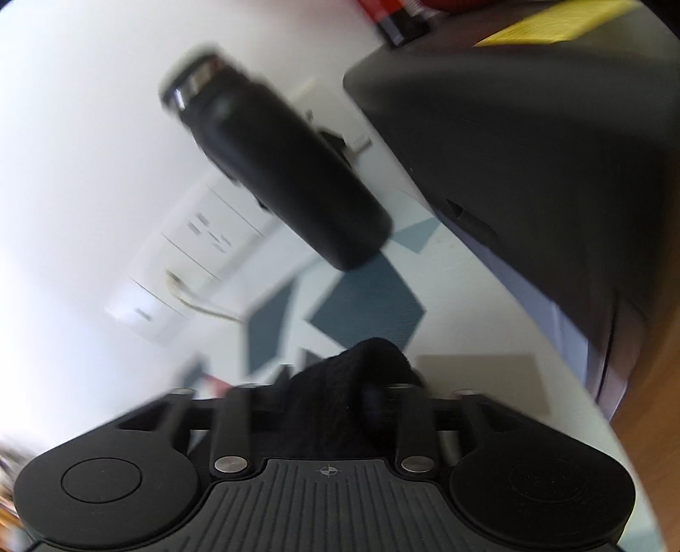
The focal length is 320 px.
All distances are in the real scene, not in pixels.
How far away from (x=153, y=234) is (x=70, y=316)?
9.29 inches

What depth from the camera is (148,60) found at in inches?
8.98

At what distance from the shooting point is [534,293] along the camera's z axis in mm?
179

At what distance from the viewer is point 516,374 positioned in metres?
0.153

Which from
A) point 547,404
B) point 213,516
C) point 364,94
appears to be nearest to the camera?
point 213,516

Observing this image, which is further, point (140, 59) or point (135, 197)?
point (135, 197)

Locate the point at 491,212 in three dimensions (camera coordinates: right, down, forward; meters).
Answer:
(0.104, -0.054, 0.178)

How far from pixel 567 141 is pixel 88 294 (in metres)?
0.538

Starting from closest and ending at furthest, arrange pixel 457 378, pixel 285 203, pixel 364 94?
pixel 457 378 < pixel 364 94 < pixel 285 203

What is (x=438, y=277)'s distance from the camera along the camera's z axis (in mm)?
234

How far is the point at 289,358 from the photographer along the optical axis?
30.2cm

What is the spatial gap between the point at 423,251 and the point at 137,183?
325 mm

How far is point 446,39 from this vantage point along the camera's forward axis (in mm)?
131

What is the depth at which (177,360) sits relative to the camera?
0.476 meters

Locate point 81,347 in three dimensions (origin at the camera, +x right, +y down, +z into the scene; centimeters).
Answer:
(-43.6, 8.8, 43.5)

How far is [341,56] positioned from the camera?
0.860 feet

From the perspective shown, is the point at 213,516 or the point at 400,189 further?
the point at 400,189

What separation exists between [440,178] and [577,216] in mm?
139

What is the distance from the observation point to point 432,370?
0.194 meters

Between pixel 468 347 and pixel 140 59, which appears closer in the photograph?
pixel 468 347

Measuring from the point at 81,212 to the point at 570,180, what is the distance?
18.56 inches

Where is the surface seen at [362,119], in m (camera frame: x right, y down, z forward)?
(0.038, -0.195, 0.308)

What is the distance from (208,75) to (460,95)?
18.7 cm
